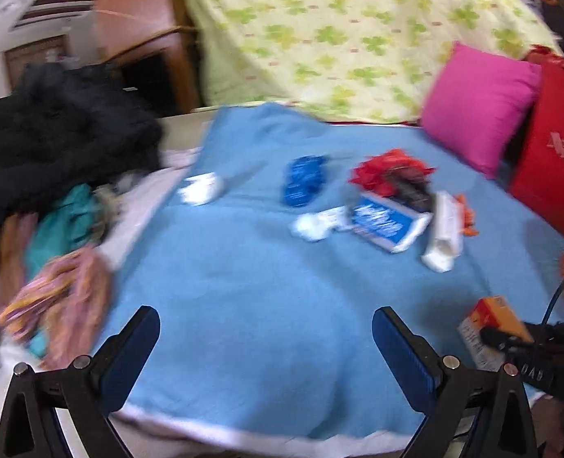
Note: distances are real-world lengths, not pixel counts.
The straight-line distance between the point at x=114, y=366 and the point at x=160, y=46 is 1.087 metres.
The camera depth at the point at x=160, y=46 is 0.707 metres.
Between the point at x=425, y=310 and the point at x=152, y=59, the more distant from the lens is the point at x=152, y=59.
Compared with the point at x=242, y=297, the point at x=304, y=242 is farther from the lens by 0.057 metres.
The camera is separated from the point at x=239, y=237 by 0.359 metres.
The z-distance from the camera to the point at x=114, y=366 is 0.059 metres.
